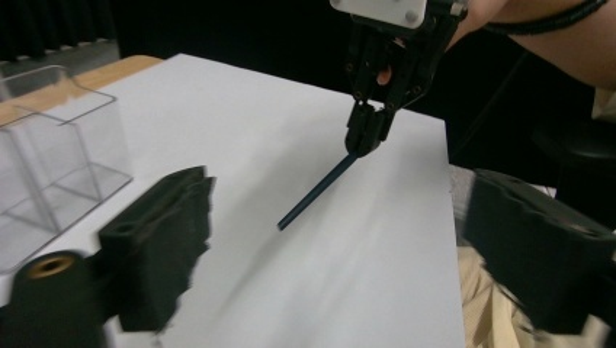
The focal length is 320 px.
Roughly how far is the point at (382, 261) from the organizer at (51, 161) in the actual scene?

~27.1 cm

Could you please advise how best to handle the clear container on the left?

Grip its rim gently, without squeezing.

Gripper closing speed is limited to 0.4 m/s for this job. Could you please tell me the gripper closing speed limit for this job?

0.4 m/s

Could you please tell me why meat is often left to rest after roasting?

Resting helps the meat keep its juices when it is sliced.

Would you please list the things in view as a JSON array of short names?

["white tabletop", "thin dark stick", "black gripper", "clear divided container", "person's arm", "black wristband", "dark gripper jaws"]

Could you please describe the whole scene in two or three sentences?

A black gripper held by a person is holding a thin, dark stick over a white tabletop. A clear, see-through container with compartments stands at the left, and the dark jaws of the camera's own gripper show at both sides. The background is mostly dark, with a black band visible on the person's wrist.

